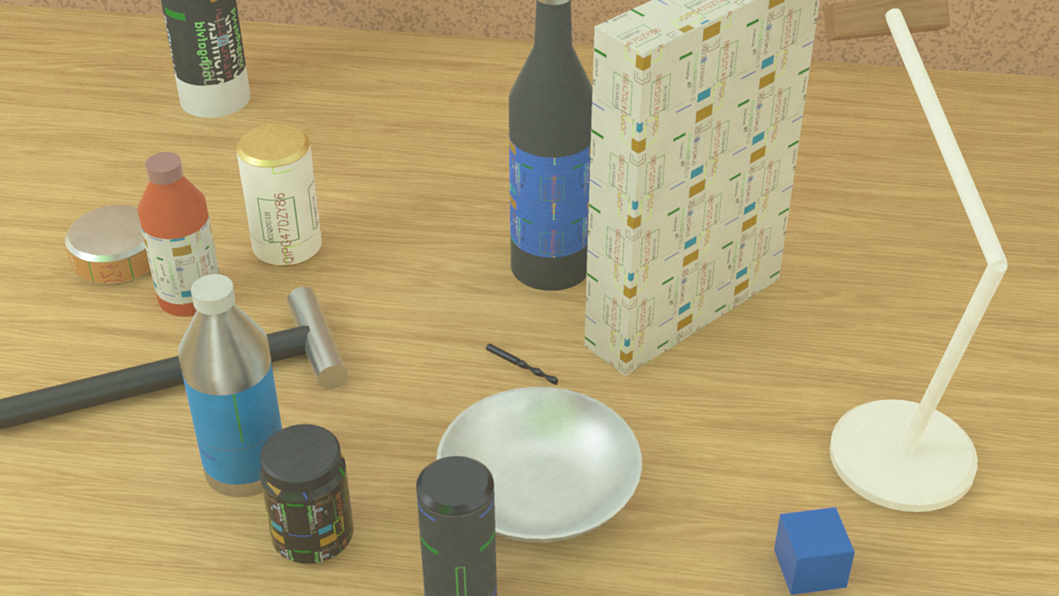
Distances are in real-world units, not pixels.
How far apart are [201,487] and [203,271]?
222 millimetres

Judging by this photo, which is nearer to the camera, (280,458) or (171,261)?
(280,458)

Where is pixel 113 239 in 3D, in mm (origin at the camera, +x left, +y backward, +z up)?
(385, -1336, 54)

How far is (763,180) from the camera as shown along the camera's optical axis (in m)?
1.236

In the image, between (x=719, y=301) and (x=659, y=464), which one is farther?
(x=719, y=301)

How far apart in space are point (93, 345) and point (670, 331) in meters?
0.510

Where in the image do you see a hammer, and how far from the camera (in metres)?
[169, 373], 1.220 metres

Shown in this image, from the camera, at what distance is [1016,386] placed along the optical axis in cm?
123.7

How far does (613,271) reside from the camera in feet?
3.899

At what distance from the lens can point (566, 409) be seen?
3.874ft

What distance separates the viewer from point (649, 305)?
3.983 feet

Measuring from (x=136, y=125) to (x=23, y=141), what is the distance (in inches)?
4.61

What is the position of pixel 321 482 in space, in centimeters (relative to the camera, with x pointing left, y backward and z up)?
(15.0, -103.9, -13.3)

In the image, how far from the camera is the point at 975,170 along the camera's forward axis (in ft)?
4.842

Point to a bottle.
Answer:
[228,388]

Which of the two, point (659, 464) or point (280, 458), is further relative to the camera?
point (659, 464)

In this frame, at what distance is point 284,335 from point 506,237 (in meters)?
0.255

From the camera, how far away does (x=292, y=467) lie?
1038 millimetres

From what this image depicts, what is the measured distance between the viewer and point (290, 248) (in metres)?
1.343
